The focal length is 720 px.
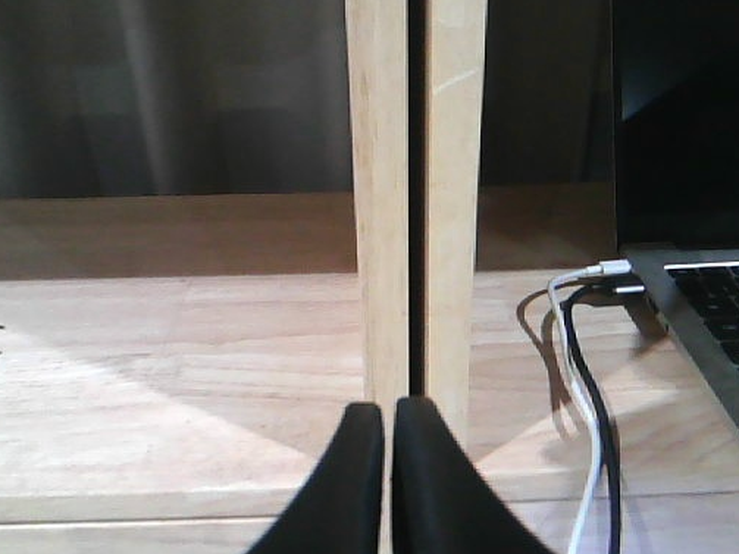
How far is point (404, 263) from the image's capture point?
258 millimetres

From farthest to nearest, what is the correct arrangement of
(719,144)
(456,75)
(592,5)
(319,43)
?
(319,43), (592,5), (719,144), (456,75)

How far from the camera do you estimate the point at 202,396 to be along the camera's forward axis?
1.176 ft

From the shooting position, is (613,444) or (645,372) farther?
(645,372)

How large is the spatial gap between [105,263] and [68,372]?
0.116 m

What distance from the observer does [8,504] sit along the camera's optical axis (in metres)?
0.314

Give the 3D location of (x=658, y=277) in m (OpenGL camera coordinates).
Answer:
(0.167, 0.000, -0.416)

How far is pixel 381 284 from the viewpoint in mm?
259

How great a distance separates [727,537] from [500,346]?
0.448ft

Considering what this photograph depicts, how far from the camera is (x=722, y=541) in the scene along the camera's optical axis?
33.1 cm

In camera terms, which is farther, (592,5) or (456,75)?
(592,5)

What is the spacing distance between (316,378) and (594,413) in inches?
5.29

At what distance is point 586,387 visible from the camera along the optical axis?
0.338m

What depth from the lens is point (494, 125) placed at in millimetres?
617

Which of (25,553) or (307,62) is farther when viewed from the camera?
(307,62)

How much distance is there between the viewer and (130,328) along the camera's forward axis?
41.2 centimetres

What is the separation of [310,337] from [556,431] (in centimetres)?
13.9

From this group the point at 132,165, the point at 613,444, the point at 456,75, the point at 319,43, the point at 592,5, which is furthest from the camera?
the point at 132,165

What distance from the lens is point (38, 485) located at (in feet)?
1.036

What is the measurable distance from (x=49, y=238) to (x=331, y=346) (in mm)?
250

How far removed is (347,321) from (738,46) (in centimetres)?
28.6

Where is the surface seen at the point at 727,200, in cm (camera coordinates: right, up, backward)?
(22.2, 4.7, -44.6)

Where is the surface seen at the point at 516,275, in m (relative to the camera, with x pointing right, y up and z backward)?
(0.091, 0.001, -0.449)
